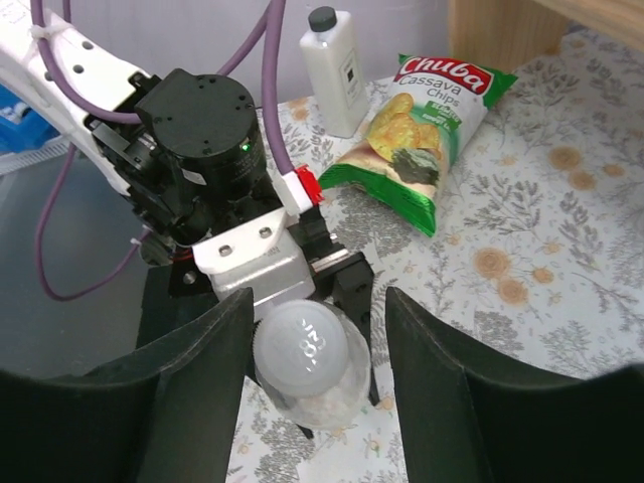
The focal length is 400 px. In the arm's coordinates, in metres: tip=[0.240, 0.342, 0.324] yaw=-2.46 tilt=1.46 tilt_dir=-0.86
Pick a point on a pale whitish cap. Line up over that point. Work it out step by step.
Pale whitish cap: pixel (300, 347)
Where the gripper would land: (392, 428)
Offset right in the image ≈ -0.003 m
Offset up in the image ≈ -0.022 m, after correcting for the viewing angle (in raw pixels, the point is above the landing spot)
Image right, in the arm's axes = (cos(yaw), sin(yaw)) = (cos(-2.46), sin(-2.46)) = (-0.777, -0.630)
Image up, in the arm's axes = (-sin(yaw), cos(yaw)) = (0.630, -0.777)
Move = offset right · image right + offset up · image up = -0.003 · (-0.777, -0.630) + (-0.022) · (0.630, -0.777) = (-0.012, 0.019) m
Target = tip + move = (0.240, 0.342) + (-0.012, 0.019) = (0.228, 0.361) m
Distance to move = √((-0.012)² + 0.019²) = 0.022 m
Lined up already (within 0.02 m)? 0.022 ≥ 0.02, so no
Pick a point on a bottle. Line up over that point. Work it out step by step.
Bottle: pixel (327, 45)
Where the gripper would land: (392, 428)
Offset right in the image ≈ -0.028 m
Offset up in the image ≈ 0.413 m
Image right, in the arm's axes = (cos(yaw), sin(yaw)) = (cos(-2.46), sin(-2.46)) = (-0.777, -0.630)
Image up, in the arm's axes = (-sin(yaw), cos(yaw)) = (0.630, -0.777)
Move = offset right · image right + offset up · image up = -0.028 · (-0.777, -0.630) + 0.413 · (0.630, -0.777) = (0.282, -0.303) m
Target = tip + move = (0.240, 0.342) + (0.282, -0.303) = (0.522, 0.039) m
Distance to move = √(0.282² + (-0.303)²) = 0.414 m
Lined up already (within 0.02 m)? 0.414 ≥ 0.02, so no
